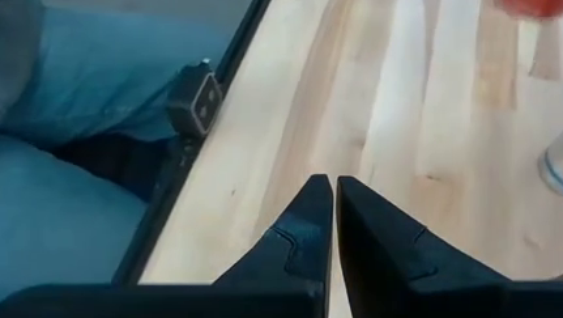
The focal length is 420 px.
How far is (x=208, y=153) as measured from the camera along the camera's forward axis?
0.38 meters

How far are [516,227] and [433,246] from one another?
323 mm

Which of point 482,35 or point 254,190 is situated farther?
point 482,35

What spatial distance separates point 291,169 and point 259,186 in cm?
3.2

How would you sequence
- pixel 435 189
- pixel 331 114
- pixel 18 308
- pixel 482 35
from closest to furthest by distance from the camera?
pixel 18 308
pixel 435 189
pixel 331 114
pixel 482 35

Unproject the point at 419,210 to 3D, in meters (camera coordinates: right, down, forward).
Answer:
(0.115, 0.042, 0.352)

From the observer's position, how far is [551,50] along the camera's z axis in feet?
1.40

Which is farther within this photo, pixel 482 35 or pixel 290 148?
pixel 482 35

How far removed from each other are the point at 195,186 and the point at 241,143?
56 millimetres

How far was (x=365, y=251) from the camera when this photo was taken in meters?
0.08

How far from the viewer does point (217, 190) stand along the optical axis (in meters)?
0.37

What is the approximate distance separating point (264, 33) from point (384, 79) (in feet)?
0.45

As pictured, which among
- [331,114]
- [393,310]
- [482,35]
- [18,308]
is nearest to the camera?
[18,308]

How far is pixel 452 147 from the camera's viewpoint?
378mm

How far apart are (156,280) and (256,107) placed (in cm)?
17.2

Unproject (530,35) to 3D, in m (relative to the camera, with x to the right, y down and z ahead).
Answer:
(0.271, -0.133, 0.437)

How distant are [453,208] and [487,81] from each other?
147 mm

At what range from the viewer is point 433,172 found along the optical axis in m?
0.37

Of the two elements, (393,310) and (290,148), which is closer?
(393,310)

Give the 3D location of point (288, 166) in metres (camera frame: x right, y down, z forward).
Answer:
(0.006, 0.006, 0.376)

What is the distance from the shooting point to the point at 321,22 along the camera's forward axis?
455mm

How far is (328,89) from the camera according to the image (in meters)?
0.41

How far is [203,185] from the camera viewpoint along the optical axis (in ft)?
1.21
